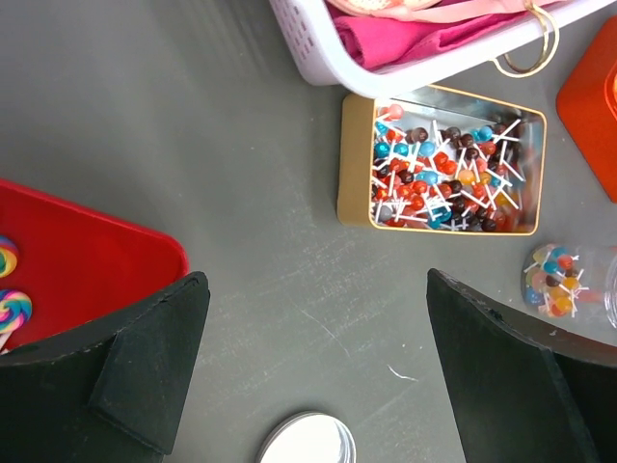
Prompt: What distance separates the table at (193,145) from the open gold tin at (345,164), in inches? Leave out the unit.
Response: 4.8

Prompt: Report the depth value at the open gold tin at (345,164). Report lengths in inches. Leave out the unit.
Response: 12.4

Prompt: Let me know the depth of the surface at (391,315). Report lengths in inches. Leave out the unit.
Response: 13.7

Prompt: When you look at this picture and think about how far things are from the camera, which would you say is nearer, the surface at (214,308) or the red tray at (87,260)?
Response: red tray at (87,260)

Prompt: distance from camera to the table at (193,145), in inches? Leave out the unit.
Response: 10.8

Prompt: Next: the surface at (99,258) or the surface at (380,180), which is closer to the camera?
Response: surface at (99,258)

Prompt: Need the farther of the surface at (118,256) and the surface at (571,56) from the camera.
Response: surface at (571,56)

